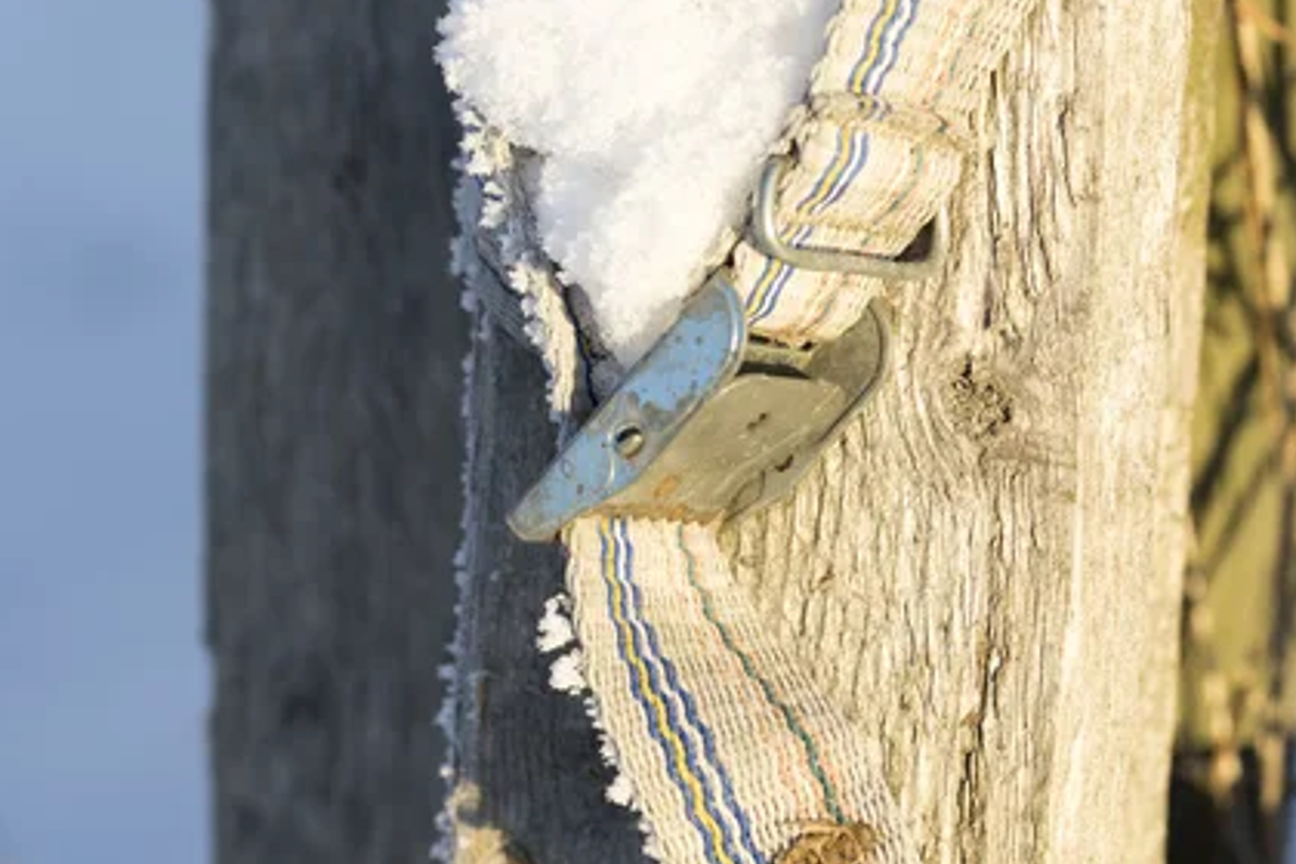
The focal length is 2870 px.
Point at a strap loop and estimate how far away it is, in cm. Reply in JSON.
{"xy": [828, 254], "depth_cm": 37.9}
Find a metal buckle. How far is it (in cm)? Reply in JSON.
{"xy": [708, 421], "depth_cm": 38.4}
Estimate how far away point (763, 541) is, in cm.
42.1
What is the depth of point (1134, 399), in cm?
40.6
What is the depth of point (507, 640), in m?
0.449
